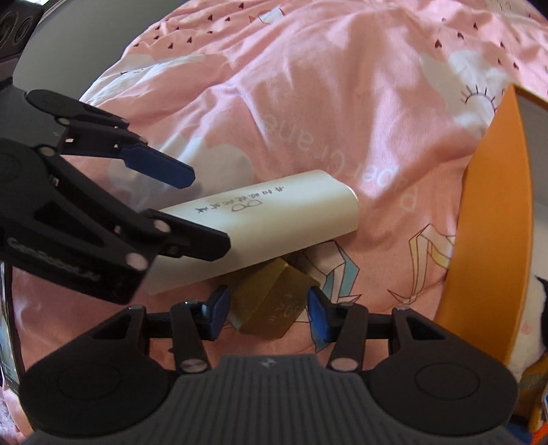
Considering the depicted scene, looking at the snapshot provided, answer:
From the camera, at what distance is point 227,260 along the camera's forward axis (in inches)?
6.17

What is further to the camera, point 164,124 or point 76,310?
point 164,124

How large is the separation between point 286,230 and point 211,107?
0.156m

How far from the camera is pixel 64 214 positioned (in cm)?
6.4

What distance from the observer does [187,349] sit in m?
0.065

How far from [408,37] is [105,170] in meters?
0.351

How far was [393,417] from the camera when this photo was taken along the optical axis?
0.112 ft

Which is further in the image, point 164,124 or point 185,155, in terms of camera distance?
point 164,124

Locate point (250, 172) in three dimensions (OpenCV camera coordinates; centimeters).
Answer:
(-1.6, -4.8, 20.9)

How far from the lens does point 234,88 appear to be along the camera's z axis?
224 millimetres

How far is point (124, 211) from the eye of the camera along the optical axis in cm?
8.7

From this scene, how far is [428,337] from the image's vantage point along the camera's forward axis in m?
0.067

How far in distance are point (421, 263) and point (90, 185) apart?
22.4 cm

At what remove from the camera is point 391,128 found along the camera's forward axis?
19.2cm

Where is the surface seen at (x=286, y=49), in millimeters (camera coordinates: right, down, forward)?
(18, -189, 220)

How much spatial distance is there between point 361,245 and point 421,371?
15.7 cm

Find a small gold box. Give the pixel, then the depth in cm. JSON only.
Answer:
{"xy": [274, 301], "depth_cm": 17.4}

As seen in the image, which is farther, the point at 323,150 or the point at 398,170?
the point at 323,150
